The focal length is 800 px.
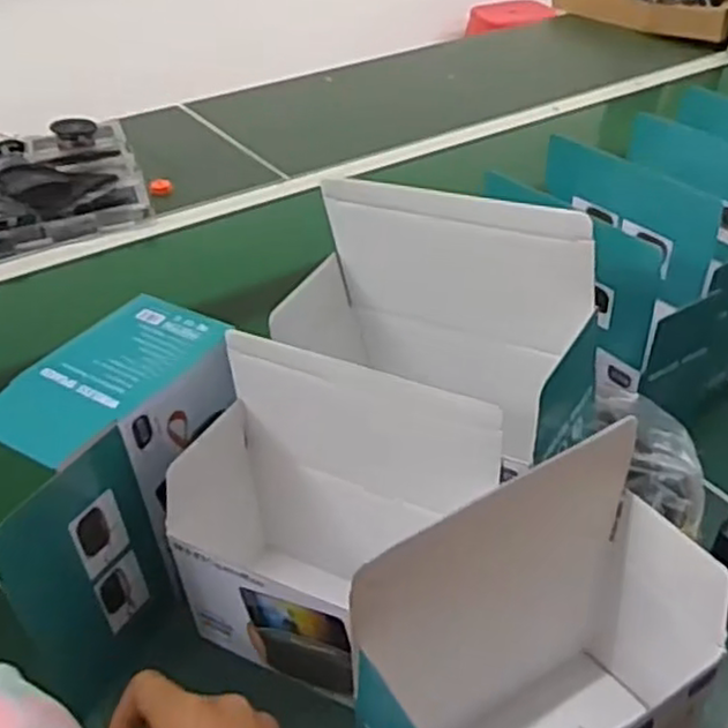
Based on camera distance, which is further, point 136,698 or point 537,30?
point 537,30

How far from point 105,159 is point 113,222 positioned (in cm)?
19.6

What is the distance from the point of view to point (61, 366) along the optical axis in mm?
483

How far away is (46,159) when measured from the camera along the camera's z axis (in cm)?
121.4

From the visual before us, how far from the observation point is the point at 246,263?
3.816ft

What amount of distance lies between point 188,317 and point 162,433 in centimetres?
8.6

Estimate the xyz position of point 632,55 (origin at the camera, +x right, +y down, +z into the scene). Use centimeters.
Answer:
(51.4, -58.6, 156.9)

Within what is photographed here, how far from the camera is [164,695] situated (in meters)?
0.384

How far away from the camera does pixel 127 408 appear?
18.07 inches

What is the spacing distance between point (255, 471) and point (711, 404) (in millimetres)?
430

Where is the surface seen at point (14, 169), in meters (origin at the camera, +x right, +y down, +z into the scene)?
(-0.497, -0.274, 1.154)

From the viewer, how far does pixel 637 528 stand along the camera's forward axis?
1.374ft

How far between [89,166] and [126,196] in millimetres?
132

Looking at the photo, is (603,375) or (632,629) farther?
(603,375)

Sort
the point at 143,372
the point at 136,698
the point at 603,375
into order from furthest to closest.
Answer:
1. the point at 603,375
2. the point at 143,372
3. the point at 136,698

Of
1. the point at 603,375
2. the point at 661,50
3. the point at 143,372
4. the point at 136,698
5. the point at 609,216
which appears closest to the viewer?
the point at 136,698

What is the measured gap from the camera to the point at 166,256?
1099mm

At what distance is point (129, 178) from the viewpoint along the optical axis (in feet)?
3.612

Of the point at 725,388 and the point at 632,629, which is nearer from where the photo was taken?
the point at 632,629

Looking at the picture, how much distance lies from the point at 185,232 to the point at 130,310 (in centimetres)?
59.7

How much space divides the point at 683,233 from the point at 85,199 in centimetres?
77.0

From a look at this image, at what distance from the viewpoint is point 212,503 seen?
48.8cm

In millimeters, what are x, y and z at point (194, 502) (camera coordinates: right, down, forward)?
(-102, 83, 473)
